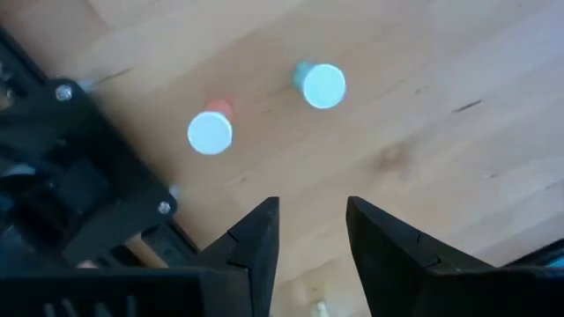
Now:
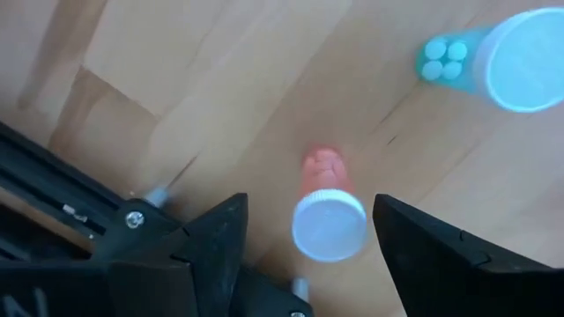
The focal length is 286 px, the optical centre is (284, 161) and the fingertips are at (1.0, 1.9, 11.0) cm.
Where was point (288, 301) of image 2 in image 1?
[163, 196]
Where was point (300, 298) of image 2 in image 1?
[172, 196]
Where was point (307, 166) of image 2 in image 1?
[207, 107]
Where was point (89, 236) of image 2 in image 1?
[5, 93]
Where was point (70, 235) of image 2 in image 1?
out of view
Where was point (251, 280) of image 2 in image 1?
[141, 175]
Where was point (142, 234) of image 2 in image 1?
[62, 108]
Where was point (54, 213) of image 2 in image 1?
out of view
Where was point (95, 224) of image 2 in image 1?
[18, 85]
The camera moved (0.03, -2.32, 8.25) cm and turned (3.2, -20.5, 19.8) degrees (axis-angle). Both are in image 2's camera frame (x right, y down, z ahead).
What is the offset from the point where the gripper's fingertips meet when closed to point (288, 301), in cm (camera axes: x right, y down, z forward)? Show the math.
Same point in image 1: (163, 196)
Lens distortion: small
With the camera's turn undone = (163, 196) rotated by (-3.2, 20.5, -19.8) degrees = (289, 229)
Parallax in y = 229 - 301 = -72 px
Pixels from centre = 229 - 161 = 68 px
Depth = (focal length · move down - pixels from centre · move ahead) / parallax = (286 · (-2.32) - 68 · 8.25) / (-72) = (-663.52 - 561) / (-72) = -1224.52 / (-72) = 17.0 cm
Right of the camera = (x - centre x) · depth / focal length = (288 - 284) · 17.0 / 286 = 0.2 cm
Down from the camera = (y - centre y) · depth / focal length = (301 - 161) · 17.0 / 286 = 8.3 cm
From the fingertips = (right, down, depth) - fingertips = (0.2, 8.3, 17.0) - (1.0, 1.9, 11.0) = (-0.8, 6.4, 6.0) cm
Between the fingers? no
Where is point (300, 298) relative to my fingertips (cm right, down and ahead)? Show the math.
Same point in image 1: (172, 196)
Lens distortion: small
With the camera's turn undone = (172, 196) rotated by (-3.2, 20.5, -19.8) degrees = (297, 227)
Parallax in y = 227 - 298 = -71 px
Pixels from centre = 227 - 161 = 66 px
Depth = (focal length · move down - pixels from centre · move ahead) / parallax = (286 · (-2.32) - 66 · 8.25) / (-71) = (-663.52 - 544.5) / (-71) = -1208.02 / (-71) = 17.0 cm
Right of the camera ≈ 1.0 cm
Down from the camera ≈ 8.3 cm
From the fingertips = (right, down, depth) - fingertips = (1.0, 8.3, 17.0) - (1.0, 1.9, 11.0) = (0.0, 6.4, 6.0) cm
Between the fingers? no
